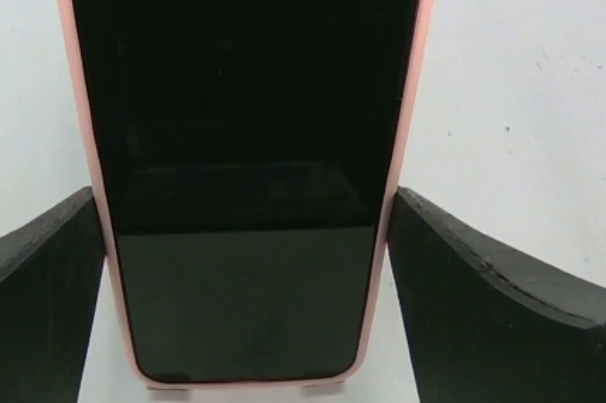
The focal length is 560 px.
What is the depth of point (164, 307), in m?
0.16
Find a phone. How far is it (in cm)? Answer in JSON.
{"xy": [247, 23], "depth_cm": 11.6}
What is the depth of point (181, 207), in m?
0.14
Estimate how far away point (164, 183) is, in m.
0.14
